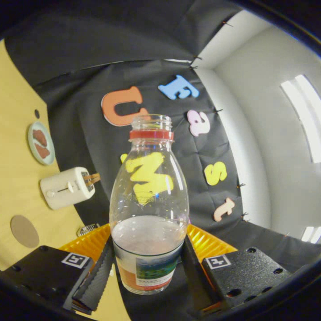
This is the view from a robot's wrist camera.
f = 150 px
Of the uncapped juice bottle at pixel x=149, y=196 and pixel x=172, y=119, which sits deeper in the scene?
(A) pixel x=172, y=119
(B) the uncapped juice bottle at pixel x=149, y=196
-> A
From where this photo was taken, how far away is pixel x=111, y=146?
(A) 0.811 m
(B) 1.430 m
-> A
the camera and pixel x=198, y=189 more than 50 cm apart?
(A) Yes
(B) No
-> A
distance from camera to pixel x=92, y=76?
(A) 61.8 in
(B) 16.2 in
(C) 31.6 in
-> C
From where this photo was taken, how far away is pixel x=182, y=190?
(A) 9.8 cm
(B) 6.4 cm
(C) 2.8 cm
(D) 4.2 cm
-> A
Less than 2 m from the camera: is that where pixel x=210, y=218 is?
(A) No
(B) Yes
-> B
